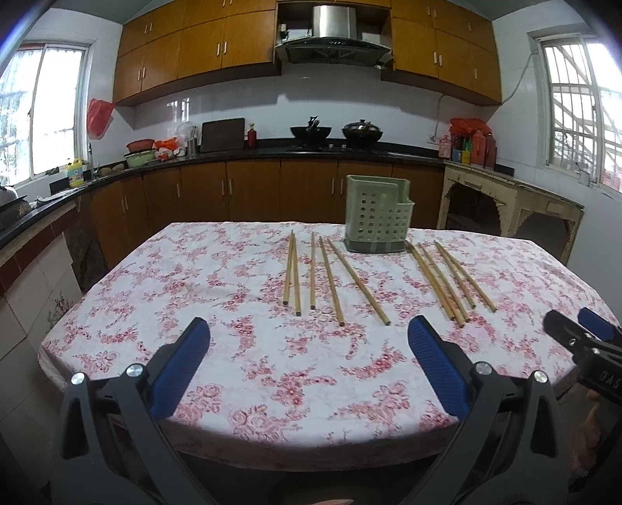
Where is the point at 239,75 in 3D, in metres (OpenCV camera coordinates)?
(-0.604, -1.523, 1.557)

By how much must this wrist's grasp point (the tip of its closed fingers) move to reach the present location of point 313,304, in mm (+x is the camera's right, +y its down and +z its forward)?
(5, 34, 191)

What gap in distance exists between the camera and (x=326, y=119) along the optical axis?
1.84 metres

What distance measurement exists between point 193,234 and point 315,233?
0.30 m

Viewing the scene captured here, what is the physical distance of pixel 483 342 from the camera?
0.24 metres

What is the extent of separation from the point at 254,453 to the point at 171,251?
430 millimetres

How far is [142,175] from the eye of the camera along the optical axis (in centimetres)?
148.5

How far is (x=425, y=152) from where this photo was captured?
1.92m

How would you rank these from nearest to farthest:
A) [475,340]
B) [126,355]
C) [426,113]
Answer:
1. [126,355]
2. [475,340]
3. [426,113]

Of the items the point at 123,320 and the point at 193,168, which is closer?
the point at 123,320

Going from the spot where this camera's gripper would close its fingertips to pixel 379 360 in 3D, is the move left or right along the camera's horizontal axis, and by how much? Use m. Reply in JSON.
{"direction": "right", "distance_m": 0.076}

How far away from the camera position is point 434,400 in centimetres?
18.1

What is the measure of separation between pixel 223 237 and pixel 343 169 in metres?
1.19

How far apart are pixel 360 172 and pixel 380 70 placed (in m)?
1.15

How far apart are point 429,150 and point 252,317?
227.5cm

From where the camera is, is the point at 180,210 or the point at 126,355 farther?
the point at 180,210

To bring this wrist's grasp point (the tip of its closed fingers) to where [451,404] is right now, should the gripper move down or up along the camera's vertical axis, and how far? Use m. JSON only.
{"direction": "down", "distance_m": 0.021}

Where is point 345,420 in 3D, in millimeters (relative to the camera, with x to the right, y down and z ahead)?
(31, 148, 172)

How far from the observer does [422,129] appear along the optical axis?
183.1 centimetres

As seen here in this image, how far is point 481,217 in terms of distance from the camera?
1.36 metres

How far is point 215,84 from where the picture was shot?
1671 mm

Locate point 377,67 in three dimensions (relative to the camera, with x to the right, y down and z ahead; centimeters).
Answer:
(60.3, -167.3, 159.2)

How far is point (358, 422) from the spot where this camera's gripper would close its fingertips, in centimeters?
12.9

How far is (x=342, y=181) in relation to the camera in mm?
1542

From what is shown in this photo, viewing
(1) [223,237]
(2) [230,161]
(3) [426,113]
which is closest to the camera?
(1) [223,237]

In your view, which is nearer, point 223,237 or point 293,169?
point 223,237

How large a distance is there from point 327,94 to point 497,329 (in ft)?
6.91
